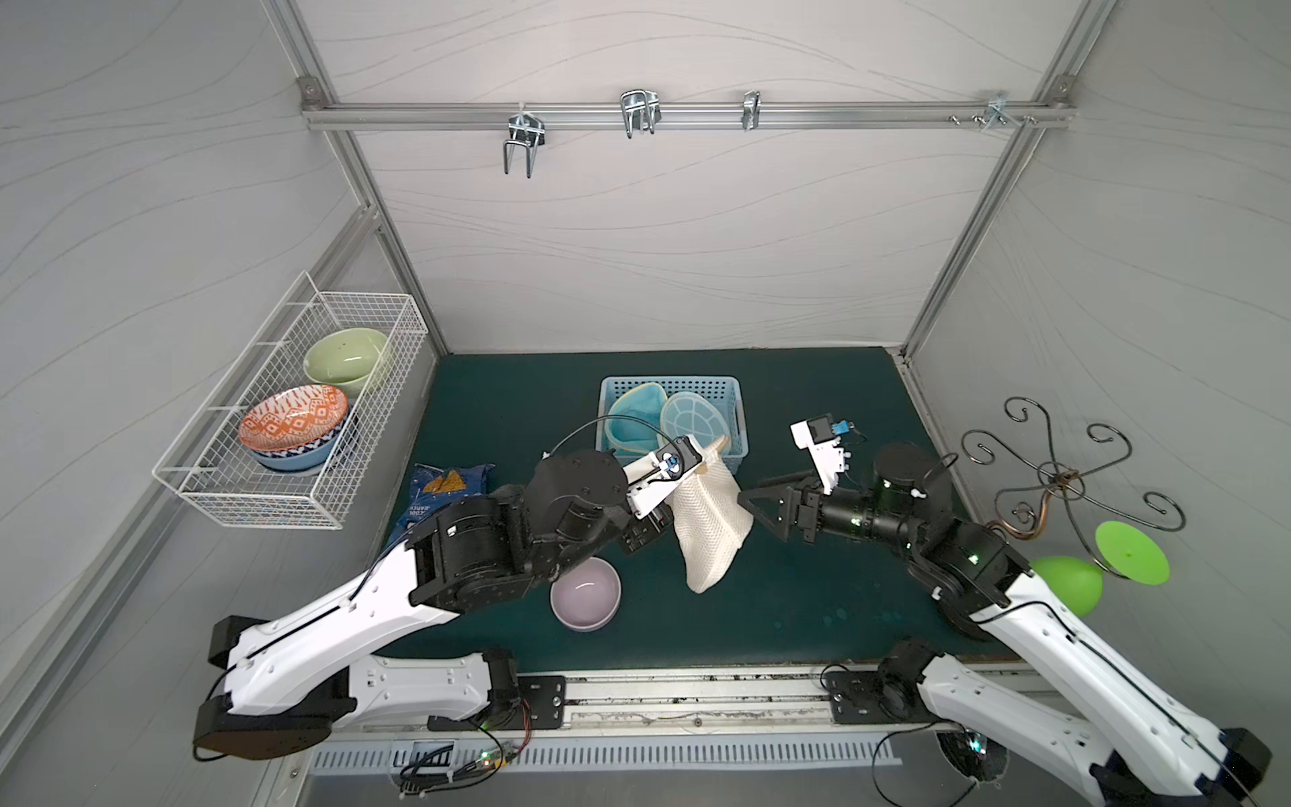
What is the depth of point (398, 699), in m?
0.523
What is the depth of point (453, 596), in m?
0.378
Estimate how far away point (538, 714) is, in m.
0.739
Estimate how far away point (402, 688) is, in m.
0.530
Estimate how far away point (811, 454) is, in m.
0.591
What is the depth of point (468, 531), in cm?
39.2
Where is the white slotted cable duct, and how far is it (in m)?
(690, 754), 0.714 m
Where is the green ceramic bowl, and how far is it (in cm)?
(347, 358), 75.2 cm
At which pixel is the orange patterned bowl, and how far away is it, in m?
(319, 409), 0.659 m
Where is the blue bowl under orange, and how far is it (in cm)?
(317, 453), 58.6 cm
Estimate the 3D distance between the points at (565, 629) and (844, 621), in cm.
46.6
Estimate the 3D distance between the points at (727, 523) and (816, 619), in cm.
35.5
